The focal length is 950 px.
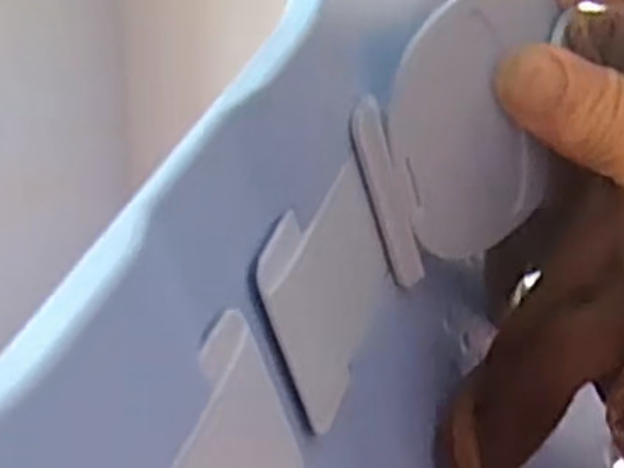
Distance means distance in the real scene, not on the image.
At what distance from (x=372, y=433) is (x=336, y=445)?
2.1 centimetres

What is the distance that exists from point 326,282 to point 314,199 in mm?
18

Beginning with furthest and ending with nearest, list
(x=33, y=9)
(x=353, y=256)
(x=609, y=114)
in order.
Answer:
(x=33, y=9)
(x=609, y=114)
(x=353, y=256)

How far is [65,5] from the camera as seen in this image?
0.68 m

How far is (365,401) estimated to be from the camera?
221 mm

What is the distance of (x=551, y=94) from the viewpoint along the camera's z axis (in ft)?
0.79

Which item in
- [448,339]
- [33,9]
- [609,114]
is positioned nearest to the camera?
[609,114]

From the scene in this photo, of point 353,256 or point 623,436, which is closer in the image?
point 353,256

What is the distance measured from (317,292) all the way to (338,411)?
0.03m

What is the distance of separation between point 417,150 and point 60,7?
0.51m

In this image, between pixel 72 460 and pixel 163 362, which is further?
pixel 163 362

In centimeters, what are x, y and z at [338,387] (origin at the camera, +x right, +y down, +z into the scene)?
(0.6, 3.3, 20.7)

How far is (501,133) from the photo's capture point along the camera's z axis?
25.0cm

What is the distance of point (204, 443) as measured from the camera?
0.16 meters

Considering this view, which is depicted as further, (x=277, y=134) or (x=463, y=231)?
(x=463, y=231)

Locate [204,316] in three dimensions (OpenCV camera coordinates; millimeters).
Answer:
(-18, 14, 161)

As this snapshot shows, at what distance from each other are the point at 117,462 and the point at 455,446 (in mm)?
138

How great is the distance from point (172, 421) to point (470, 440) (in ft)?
0.41

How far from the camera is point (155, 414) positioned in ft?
0.47

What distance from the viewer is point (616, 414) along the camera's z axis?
0.795ft

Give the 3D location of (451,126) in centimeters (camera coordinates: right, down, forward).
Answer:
(3.5, -2.7, 23.7)

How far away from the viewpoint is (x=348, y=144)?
21.3cm

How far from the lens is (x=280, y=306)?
0.602 ft
